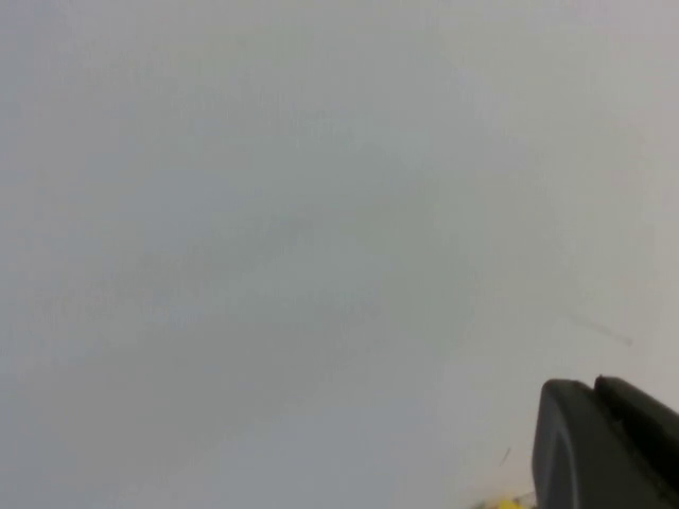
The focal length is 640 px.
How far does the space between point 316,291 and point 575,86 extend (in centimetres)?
23.6

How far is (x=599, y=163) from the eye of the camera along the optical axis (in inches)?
19.78

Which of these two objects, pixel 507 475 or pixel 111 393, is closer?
pixel 111 393

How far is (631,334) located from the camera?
24.31 inches

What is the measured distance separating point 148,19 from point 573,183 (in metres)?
0.329

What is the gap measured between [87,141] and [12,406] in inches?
7.30

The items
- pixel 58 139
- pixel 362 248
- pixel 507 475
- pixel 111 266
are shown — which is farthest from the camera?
pixel 507 475

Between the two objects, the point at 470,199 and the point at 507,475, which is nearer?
the point at 470,199

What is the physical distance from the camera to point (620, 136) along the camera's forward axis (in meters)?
0.498

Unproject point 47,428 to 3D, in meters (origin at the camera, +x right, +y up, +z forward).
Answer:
(-0.199, -0.114, 0.439)

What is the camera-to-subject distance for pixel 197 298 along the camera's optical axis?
1.427 feet

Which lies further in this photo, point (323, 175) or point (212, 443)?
point (212, 443)

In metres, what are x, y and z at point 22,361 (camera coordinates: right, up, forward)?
(-0.202, -0.064, 0.412)

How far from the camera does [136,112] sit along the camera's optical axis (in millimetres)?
369

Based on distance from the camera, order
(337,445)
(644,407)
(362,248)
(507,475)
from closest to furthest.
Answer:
1. (644,407)
2. (362,248)
3. (337,445)
4. (507,475)

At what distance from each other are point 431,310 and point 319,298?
9.6 centimetres

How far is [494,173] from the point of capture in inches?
18.74

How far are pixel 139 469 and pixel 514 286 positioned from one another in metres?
0.322

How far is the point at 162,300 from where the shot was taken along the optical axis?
0.427 meters

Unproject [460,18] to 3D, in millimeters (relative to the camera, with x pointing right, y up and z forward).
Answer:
(75, 154, 413)

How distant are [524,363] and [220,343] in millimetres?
281

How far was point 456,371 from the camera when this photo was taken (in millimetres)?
554

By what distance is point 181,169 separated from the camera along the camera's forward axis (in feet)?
1.287
